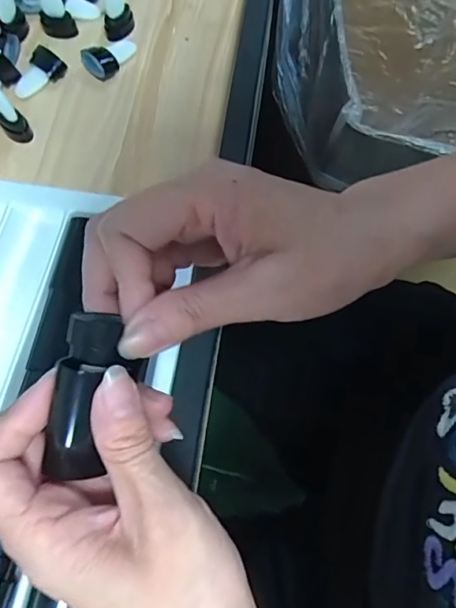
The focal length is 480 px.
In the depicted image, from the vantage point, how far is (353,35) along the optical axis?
76.8cm

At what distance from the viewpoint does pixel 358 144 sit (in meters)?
0.502

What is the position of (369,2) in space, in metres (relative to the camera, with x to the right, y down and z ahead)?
(0.216, -0.458, 0.731)

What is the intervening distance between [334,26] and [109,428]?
53.4 cm

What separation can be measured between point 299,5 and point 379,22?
21.4 cm

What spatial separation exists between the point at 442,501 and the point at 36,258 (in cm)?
31.1

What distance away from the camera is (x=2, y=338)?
1.130 ft

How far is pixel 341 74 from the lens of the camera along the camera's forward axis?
0.510 metres

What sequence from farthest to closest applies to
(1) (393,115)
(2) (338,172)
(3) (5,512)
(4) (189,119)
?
(1) (393,115) > (2) (338,172) > (4) (189,119) > (3) (5,512)

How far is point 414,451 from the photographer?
1.021 ft

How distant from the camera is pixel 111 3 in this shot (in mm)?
433

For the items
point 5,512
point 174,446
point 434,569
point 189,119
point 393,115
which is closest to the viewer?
point 5,512

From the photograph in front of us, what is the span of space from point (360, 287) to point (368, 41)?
717mm

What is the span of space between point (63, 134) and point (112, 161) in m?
0.054

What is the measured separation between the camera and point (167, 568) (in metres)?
0.163

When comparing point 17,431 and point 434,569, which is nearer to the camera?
point 17,431

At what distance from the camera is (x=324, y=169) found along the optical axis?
0.574 meters

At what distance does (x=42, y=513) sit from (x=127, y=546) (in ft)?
0.105

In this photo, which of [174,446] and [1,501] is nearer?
[1,501]

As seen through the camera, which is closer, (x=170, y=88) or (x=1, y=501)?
(x=1, y=501)

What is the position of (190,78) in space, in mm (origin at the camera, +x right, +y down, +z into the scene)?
(-34, -204, 435)

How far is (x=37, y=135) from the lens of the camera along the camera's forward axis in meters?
0.411

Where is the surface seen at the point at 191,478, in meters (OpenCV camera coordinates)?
(-0.023, 0.107, 0.295)
